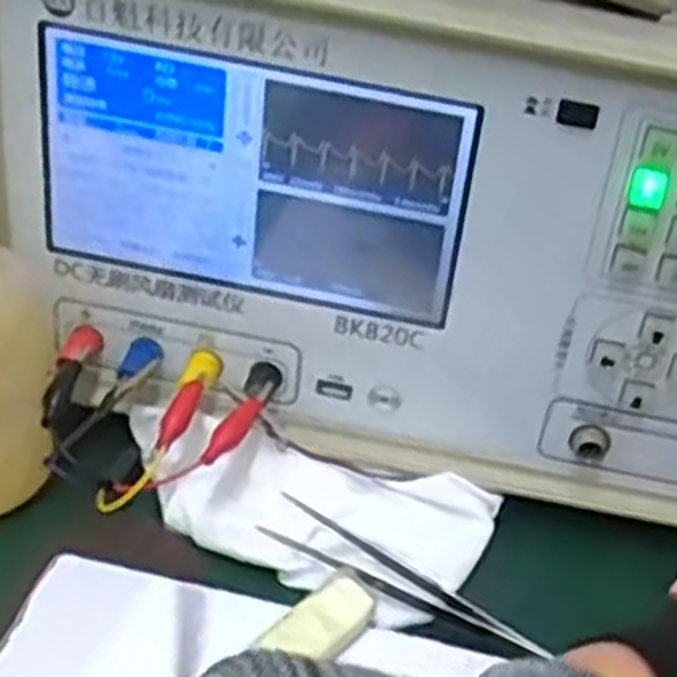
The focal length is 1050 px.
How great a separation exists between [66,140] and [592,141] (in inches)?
7.58

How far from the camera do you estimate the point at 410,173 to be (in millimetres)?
379

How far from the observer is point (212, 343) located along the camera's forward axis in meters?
0.431

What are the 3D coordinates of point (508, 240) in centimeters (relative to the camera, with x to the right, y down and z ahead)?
(6.6, -3.8, 40.3)

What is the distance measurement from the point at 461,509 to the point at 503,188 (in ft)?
0.419

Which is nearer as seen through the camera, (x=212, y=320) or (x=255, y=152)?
(x=255, y=152)

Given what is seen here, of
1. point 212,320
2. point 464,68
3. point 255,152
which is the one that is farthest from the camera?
point 212,320

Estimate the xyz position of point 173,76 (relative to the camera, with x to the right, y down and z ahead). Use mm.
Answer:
(-58, -93, 378)

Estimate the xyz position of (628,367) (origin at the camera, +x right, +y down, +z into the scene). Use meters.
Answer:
(0.111, 0.011, 0.395)

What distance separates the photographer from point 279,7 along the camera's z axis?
353 mm

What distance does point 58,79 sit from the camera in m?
0.387

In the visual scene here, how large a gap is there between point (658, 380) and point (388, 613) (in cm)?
13.5

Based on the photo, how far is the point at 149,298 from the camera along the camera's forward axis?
1.394 feet

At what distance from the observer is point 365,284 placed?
40.3 cm

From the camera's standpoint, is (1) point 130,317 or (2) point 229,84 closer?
(2) point 229,84

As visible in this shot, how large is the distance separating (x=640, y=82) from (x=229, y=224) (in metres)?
0.160

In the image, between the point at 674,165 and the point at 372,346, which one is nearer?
the point at 674,165

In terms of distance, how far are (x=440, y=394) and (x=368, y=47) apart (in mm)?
141

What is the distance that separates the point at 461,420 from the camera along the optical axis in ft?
1.396

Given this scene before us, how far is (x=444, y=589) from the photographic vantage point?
384mm

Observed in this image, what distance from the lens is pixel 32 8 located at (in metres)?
0.374

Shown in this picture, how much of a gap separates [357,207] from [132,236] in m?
0.090

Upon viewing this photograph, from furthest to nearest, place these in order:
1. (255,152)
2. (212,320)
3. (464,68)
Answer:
(212,320)
(255,152)
(464,68)
